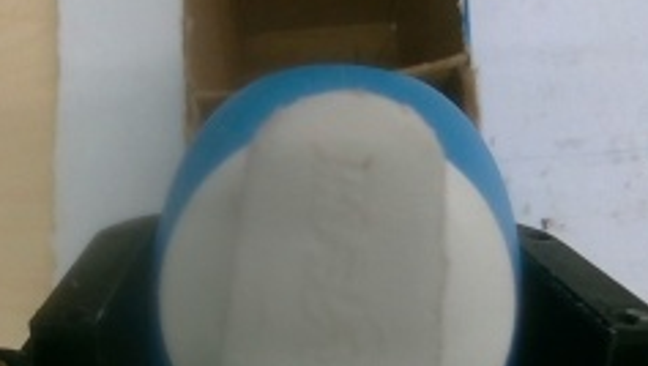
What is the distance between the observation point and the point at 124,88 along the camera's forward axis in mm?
390

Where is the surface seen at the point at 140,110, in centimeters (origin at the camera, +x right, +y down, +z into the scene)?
(-12.1, -4.8, 38.7)

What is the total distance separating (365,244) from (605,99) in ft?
1.157

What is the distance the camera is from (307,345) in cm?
6.6

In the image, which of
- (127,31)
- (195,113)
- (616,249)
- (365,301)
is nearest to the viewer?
(365,301)

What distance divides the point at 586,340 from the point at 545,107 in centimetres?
32.1

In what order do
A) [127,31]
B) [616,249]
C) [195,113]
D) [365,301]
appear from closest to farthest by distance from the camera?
[365,301]
[195,113]
[616,249]
[127,31]

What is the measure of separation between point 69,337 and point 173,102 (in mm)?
334

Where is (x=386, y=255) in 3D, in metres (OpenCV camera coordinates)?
(0.007, 0.008, 0.068)

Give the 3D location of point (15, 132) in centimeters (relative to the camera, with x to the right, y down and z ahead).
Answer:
(-21.5, -3.6, 39.6)

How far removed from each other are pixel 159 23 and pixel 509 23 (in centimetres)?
22.3

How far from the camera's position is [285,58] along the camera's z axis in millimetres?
383

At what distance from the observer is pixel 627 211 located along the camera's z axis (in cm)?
36.4

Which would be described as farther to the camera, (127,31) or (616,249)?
(127,31)

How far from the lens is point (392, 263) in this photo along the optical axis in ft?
0.224

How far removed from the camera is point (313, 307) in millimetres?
67

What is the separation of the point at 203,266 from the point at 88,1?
15.30 inches

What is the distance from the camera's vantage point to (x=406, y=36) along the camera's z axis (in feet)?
1.119

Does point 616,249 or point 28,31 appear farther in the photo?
point 28,31

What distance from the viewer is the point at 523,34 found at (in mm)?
386

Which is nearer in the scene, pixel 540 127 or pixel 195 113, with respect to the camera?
pixel 195 113

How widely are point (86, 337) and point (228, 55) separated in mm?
253

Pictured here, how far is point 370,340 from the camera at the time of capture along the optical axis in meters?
0.066
